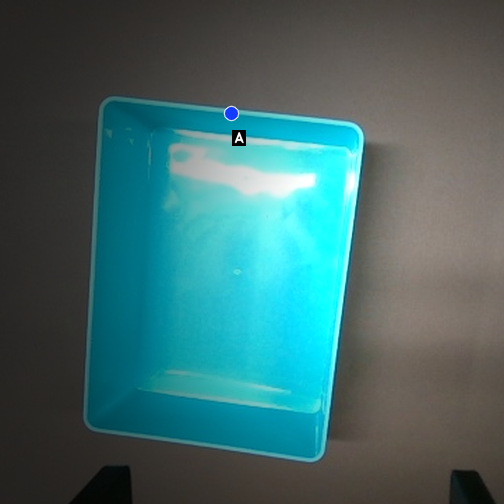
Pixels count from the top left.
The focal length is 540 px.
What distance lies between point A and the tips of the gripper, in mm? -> Around 392 mm, I'd say.
